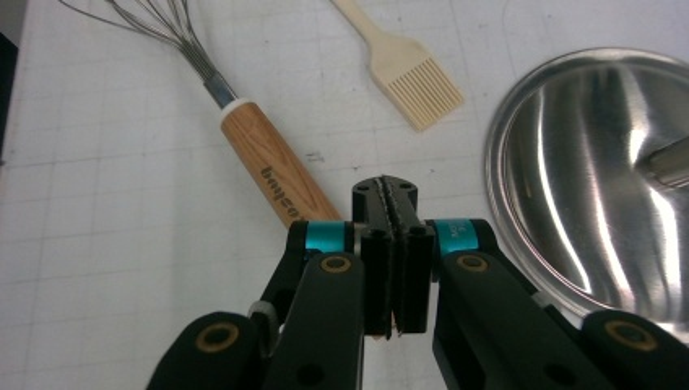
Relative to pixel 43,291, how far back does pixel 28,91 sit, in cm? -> approx. 2.8 cm
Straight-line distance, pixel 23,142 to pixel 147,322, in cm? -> approx. 11.9 cm
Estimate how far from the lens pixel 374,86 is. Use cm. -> approx. 18.9 cm
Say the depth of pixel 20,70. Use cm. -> approx. 19.5 cm
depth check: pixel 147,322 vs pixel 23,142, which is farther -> pixel 23,142
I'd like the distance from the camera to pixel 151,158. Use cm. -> approx. 18.0 cm
